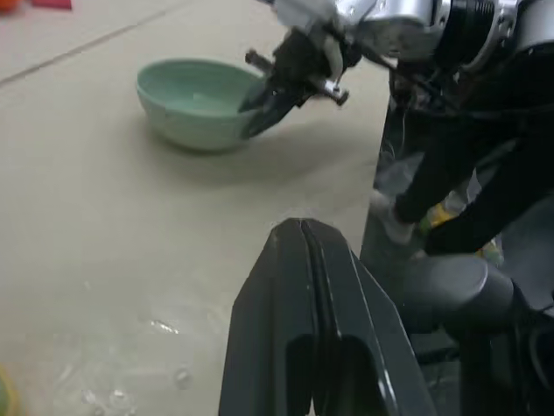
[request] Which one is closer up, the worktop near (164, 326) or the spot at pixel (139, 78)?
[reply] worktop near (164, 326)
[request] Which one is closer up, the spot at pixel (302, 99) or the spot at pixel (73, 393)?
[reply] spot at pixel (73, 393)
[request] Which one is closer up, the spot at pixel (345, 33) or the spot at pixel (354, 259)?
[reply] spot at pixel (354, 259)
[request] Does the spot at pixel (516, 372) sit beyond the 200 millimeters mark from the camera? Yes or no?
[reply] Yes.
